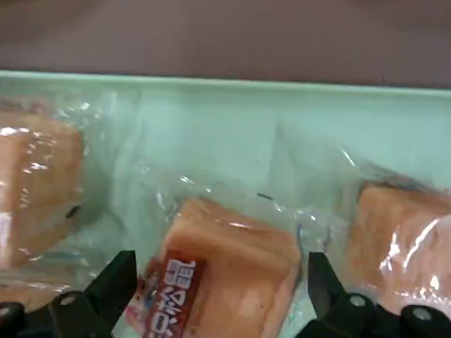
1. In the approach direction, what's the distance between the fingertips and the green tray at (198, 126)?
27 mm
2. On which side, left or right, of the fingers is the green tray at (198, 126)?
left
